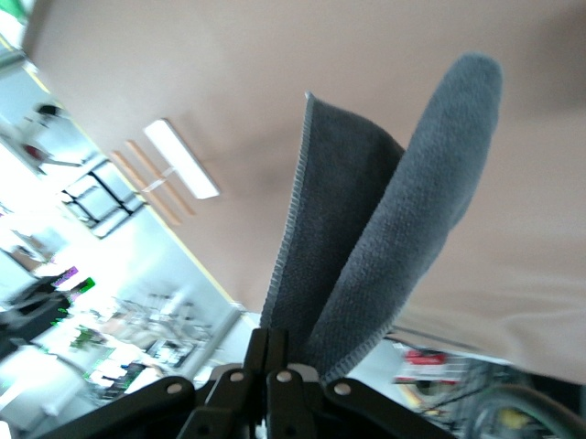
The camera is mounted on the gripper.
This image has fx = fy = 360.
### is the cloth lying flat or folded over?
it's folded over and bunched up, not lying flat.

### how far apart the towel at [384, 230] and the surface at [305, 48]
481 millimetres

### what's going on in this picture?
a black gripper is up against a grey-blue cloth with a beige surface behind it and a bright, cluttered room in the background.

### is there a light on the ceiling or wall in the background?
yes, there's a bright white rectangular light in the background.

